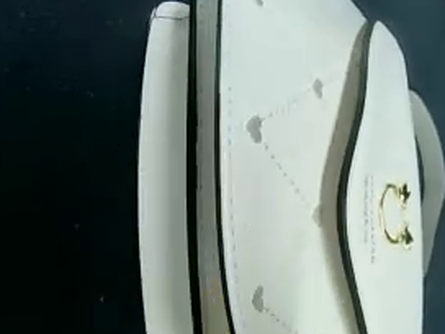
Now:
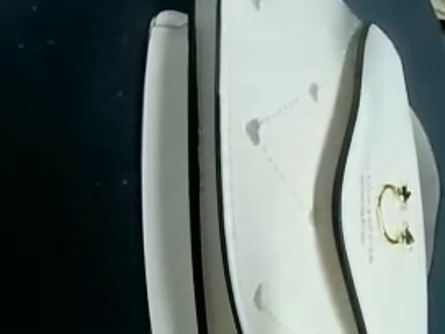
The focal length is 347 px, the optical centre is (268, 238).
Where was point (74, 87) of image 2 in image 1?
[76, 15]
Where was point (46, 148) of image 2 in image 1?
[36, 58]
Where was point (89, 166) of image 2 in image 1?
[68, 80]
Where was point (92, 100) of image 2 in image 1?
[89, 28]
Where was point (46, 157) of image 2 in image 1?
[33, 66]
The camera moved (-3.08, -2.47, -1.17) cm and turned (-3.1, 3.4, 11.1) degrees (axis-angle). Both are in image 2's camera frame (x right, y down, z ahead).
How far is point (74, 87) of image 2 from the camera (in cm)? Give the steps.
Match in image 1: (76, 15)
Lens distortion: too large to triangulate
Estimated depth ~ 11.2 cm
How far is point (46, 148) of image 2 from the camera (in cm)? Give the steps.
Match in image 1: (36, 58)
Lens distortion: too large to triangulate
Estimated depth ~ 10.5 cm
